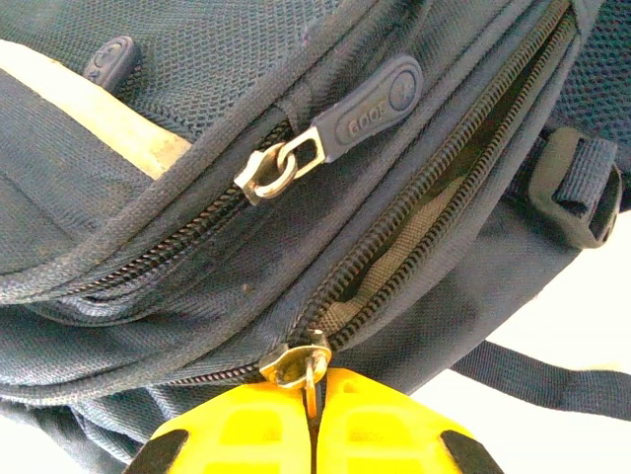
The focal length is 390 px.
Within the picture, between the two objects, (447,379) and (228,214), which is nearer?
(228,214)

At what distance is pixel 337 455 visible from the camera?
0.189 feet

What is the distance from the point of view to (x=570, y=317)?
0.203 m

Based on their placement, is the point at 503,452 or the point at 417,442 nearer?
the point at 417,442

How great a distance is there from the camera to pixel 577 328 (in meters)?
0.202

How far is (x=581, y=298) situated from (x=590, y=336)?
19 millimetres

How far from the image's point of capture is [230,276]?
0.109m

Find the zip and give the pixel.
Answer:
[444,168]

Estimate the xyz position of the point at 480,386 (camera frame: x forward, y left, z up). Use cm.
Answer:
(20.8, -8.9, -7.9)

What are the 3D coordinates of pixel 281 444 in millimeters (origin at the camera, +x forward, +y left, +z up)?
(60, 5, -32)

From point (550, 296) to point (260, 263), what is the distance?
173mm

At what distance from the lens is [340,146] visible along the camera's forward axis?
0.106 meters

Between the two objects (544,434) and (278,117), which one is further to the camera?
(544,434)

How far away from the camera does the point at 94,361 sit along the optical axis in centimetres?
10.8

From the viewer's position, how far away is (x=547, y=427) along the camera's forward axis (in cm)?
19.8

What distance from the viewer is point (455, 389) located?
0.211 m

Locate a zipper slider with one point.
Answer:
(294, 360)

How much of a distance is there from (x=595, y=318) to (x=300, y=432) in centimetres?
20.2

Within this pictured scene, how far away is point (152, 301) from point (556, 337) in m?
0.201
